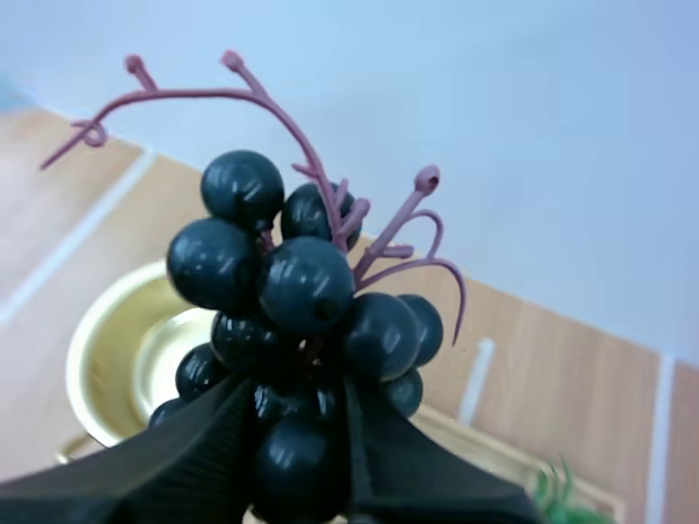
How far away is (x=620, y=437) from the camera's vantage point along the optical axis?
1.216 ft

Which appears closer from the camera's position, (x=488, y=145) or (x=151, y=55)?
(x=488, y=145)

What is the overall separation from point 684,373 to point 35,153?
0.76 metres

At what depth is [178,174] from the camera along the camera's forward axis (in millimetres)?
511

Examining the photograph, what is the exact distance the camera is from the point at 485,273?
16.89 inches

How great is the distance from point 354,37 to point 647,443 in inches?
16.21

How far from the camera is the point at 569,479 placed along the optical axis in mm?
325

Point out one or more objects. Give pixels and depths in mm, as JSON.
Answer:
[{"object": "pot", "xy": [121, 349], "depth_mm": 372}, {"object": "grapes", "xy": [296, 284], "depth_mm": 96}]

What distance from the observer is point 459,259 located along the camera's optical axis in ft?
1.41

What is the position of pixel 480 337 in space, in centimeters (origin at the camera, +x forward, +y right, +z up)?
(41.5, 12.6, -7.0)

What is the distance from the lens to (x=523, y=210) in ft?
1.11

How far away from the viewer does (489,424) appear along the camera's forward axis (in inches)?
14.80

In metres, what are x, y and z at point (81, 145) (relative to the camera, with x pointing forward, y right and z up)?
(0.530, -0.343, 0.153)

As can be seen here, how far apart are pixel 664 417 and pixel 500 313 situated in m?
0.17

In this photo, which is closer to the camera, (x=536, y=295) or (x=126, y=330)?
(x=126, y=330)

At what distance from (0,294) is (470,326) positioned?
0.48 meters

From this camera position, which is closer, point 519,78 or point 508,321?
point 519,78

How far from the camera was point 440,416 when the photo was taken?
356mm
